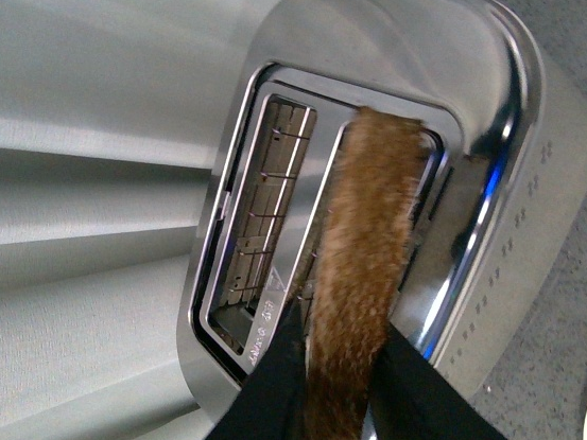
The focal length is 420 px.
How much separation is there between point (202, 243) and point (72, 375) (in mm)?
139

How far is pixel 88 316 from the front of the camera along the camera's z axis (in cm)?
28.4

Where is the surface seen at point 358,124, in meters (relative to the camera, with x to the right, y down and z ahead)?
(0.013, -0.020, 0.088)

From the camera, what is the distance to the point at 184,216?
313 mm

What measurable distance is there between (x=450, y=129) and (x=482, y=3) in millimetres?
45

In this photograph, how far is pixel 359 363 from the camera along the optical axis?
85 millimetres

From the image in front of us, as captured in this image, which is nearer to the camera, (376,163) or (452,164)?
(376,163)

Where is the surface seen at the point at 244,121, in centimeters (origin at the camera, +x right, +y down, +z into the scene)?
(-2.6, -5.3, 22.5)

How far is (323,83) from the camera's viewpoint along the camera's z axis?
0.191 m

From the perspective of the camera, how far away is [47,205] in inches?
9.89

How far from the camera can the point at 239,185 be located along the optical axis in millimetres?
230

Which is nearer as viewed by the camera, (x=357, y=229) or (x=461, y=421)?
(x=461, y=421)

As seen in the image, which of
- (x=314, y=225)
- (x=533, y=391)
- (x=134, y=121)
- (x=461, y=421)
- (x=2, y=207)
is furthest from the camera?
(x=533, y=391)

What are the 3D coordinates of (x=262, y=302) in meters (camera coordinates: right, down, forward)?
(-0.016, 0.043, 0.218)

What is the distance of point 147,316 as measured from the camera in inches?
12.45

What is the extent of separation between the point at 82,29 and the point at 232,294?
0.195 m

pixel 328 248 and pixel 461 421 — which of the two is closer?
pixel 461 421

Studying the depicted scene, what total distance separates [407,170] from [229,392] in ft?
0.648

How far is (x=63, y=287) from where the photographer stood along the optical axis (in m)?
0.281

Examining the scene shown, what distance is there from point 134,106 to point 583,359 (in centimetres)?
34.2

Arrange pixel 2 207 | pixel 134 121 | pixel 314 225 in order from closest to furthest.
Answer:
1. pixel 314 225
2. pixel 2 207
3. pixel 134 121

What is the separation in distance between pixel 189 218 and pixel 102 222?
6.4 centimetres

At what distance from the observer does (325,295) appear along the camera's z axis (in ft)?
0.281
